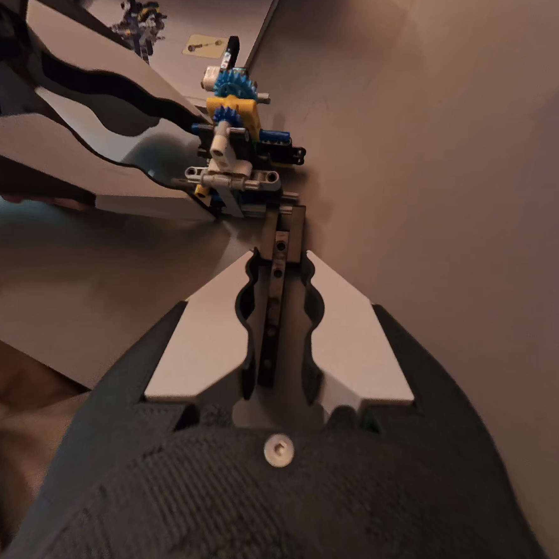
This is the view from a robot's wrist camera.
the spot at column 240, row 95 camera distance (millimetres):
123
distance camera to the spot at column 411, row 178 (millimetres):
162
camera-to-spot at column 229, row 369 distance (millimetres):
70
